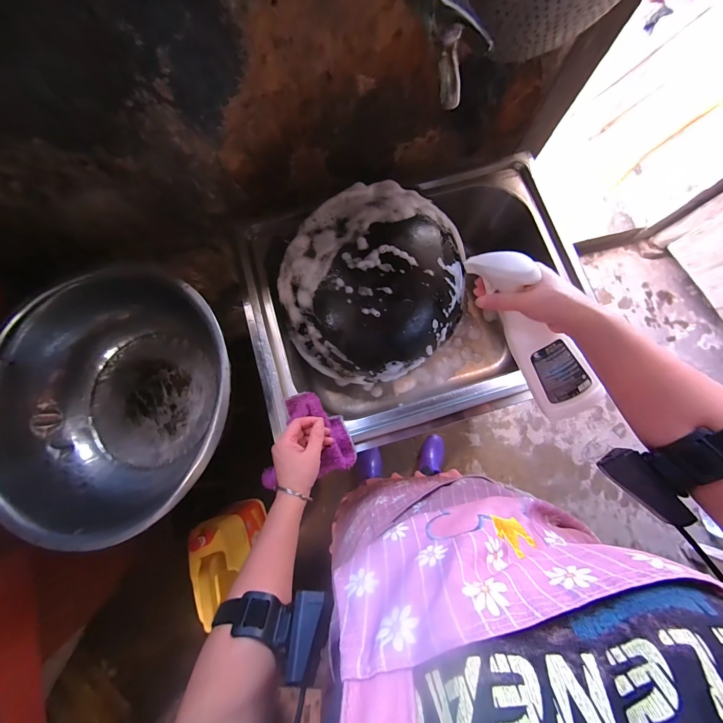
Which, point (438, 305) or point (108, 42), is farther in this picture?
point (438, 305)

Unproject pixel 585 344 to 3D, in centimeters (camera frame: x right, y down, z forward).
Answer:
(23.3, -1.7, 32.0)

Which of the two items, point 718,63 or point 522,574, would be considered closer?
point 522,574

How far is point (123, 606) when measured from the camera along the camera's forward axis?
1159mm

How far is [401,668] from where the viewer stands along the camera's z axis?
0.149m

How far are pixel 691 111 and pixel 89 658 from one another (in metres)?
3.048

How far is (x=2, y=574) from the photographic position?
439 millimetres

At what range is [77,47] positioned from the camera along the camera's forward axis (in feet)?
1.068

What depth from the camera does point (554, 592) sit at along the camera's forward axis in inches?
6.75

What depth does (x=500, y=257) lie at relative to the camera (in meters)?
0.359

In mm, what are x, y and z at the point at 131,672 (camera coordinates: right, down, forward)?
(-836, 1128, 1117)

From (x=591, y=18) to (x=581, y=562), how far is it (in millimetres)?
585

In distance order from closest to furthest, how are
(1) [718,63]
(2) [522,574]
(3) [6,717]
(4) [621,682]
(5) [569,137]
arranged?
(4) [621,682]
(2) [522,574]
(3) [6,717]
(1) [718,63]
(5) [569,137]

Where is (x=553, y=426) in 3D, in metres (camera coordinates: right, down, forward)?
(0.789, 0.266, 1.264)

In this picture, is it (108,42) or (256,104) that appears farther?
(256,104)

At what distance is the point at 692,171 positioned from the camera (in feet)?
3.895

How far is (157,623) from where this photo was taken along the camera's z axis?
1215 millimetres

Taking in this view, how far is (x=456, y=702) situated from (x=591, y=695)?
6.1 centimetres

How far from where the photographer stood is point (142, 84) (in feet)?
1.206

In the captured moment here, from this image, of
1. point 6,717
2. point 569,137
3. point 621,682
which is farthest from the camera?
point 569,137

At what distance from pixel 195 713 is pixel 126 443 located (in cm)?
45.8

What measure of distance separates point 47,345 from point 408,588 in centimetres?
67.7

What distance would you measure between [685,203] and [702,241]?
175 millimetres
